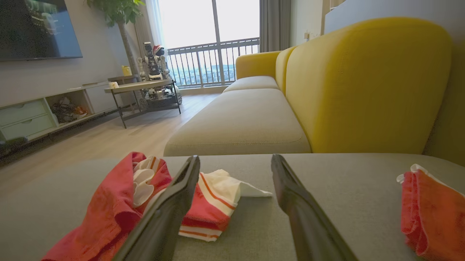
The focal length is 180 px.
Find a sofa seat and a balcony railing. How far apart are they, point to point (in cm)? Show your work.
Sofa seat: pixel (246, 124), depth: about 71.9 cm
Balcony railing: pixel (201, 63), depth: about 329.8 cm
Offset in the image plane: about 133.2 cm
Depth offset = 329.8 - 71.9 = 257.9 cm
Total distance = sqrt(offset in the image plane^2 + depth offset^2) = sqrt(133.2^2 + 257.9^2) = 290.3 cm
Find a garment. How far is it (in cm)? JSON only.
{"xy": [423, 211], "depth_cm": 19.6}
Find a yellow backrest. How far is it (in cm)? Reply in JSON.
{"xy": [367, 76], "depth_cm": 40.7}
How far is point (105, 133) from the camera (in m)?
1.844
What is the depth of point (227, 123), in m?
0.760
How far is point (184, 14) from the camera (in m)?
3.066
